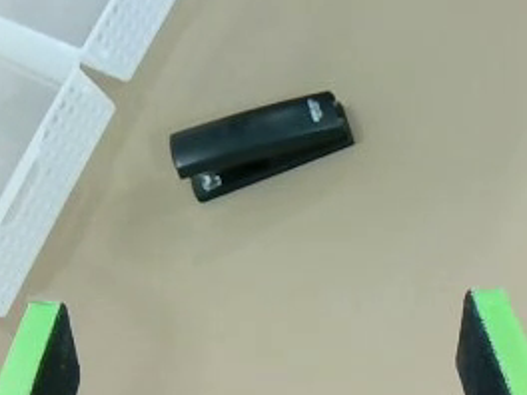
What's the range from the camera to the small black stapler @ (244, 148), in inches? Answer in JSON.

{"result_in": 18.3}

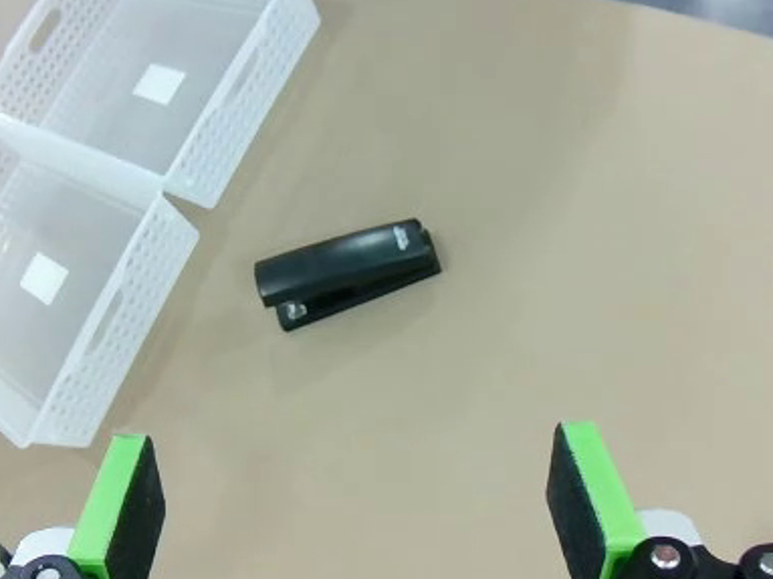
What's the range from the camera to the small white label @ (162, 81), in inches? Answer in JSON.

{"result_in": 25.9}

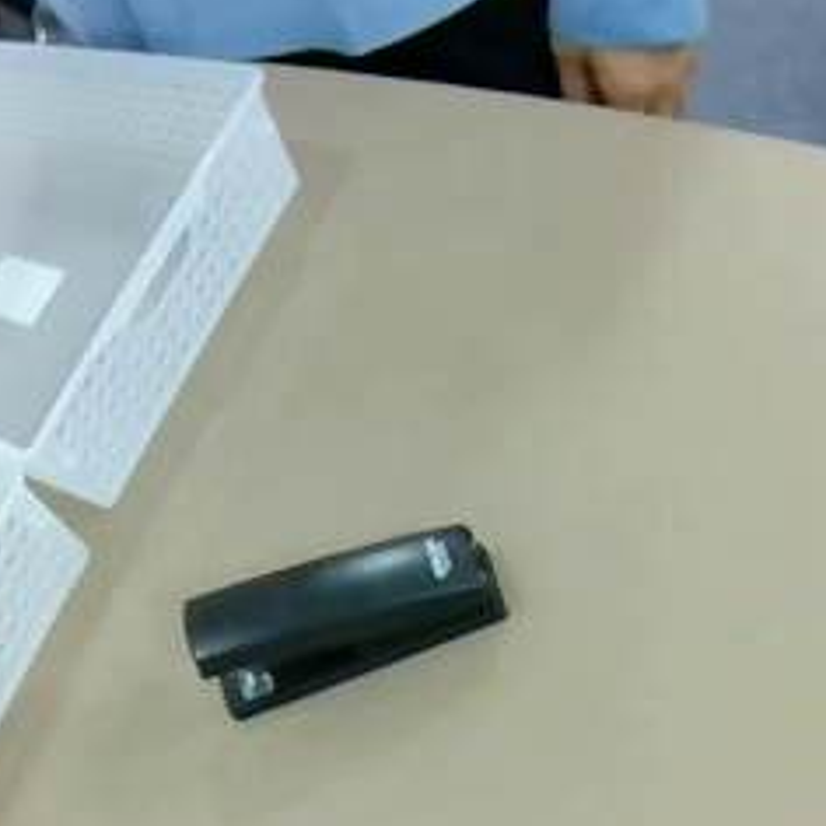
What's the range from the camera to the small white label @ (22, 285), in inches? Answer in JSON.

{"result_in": 26.0}

